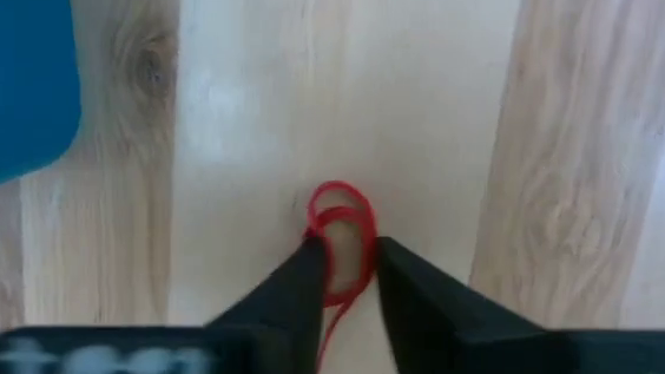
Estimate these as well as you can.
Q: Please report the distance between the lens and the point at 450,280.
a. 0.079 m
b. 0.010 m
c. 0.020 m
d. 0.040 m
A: a. 0.079 m
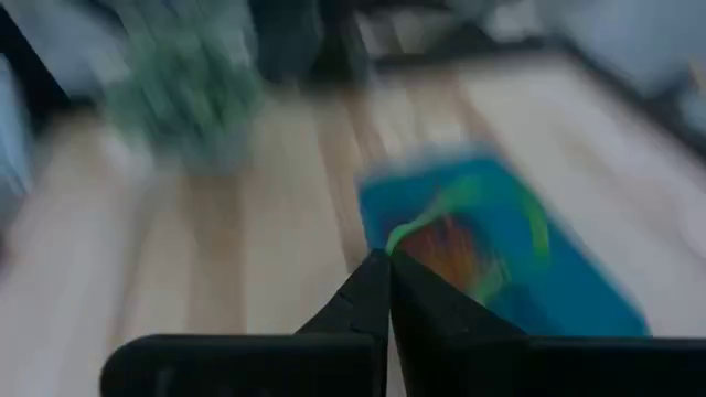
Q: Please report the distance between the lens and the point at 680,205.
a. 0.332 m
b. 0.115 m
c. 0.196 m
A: a. 0.332 m
